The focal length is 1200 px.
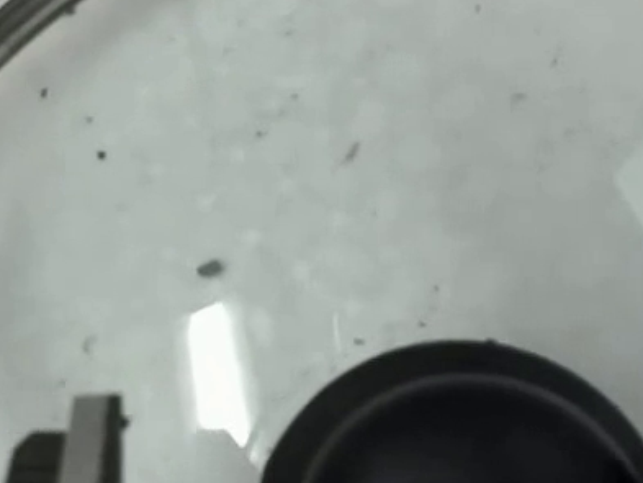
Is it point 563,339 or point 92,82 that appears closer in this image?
point 563,339

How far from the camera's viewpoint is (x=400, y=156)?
23.5 centimetres

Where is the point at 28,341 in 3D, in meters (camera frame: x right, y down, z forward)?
(-0.060, 0.020, 0.241)

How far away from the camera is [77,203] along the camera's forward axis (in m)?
0.24

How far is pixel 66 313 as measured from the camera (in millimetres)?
241

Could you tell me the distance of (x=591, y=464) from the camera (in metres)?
0.17

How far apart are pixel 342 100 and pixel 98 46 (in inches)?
2.06

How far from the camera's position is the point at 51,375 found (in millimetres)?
239

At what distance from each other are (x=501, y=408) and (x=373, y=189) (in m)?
0.07

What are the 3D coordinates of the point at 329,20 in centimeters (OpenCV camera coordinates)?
(0.1, -4.3, 24.1)

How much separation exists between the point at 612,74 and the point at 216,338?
0.09 meters

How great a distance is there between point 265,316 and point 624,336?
0.215 feet

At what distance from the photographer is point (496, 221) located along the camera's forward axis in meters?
0.23

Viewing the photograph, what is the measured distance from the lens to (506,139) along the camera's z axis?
232mm

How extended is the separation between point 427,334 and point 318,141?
0.04 m

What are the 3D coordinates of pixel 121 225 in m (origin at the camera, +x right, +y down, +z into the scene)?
(-0.041, -0.003, 0.241)

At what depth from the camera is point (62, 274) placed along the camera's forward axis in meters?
0.24

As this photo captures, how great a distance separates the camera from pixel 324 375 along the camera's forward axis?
0.757 ft

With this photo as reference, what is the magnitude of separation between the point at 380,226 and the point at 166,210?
0.141ft
